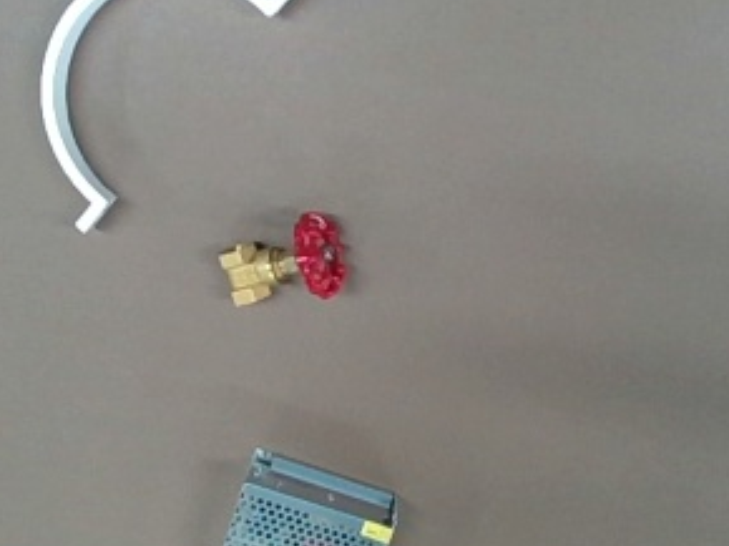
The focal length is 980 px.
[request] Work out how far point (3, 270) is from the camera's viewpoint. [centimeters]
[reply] 62.3cm.
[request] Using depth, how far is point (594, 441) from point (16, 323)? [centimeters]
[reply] 38.3cm.
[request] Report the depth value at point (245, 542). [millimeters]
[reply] 624mm.
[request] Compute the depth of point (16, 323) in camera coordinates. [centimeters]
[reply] 63.1cm.
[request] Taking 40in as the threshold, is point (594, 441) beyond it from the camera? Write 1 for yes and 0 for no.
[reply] 0
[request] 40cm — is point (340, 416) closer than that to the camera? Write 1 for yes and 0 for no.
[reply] 0
